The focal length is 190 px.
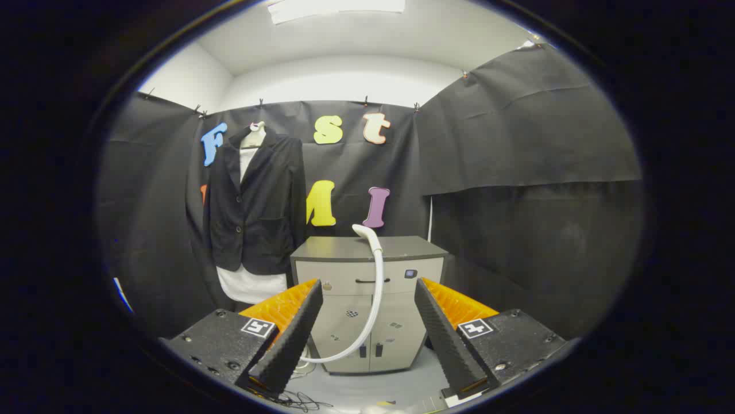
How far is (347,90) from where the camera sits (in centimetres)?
116.6

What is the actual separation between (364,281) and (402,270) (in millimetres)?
128

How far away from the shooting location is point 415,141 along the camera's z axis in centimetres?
123.7

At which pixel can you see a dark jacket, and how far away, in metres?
(255, 201), 0.594 metres

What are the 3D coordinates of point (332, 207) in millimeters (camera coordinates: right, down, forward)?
(-263, -13, 1180)

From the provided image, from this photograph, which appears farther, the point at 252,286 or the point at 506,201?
the point at 506,201

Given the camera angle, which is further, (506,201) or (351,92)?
(351,92)

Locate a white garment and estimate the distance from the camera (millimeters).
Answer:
(249,284), 547 millimeters

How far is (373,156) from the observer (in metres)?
1.219

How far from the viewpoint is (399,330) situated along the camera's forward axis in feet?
1.969

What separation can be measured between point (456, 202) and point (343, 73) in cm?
150.1

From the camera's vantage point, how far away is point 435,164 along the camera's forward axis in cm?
101.7

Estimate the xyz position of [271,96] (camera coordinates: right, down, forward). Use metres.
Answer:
(-0.840, -1.069, 1.062)

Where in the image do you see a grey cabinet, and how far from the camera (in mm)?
(367, 287), 563 mm

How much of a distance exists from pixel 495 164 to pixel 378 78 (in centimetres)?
130.1

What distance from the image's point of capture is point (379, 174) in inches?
48.79

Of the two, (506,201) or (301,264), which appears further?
(506,201)

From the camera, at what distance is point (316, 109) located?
112.1cm

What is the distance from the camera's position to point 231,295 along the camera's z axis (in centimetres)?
52.6

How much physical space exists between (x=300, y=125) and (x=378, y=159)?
629 mm

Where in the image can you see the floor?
(402, 387)
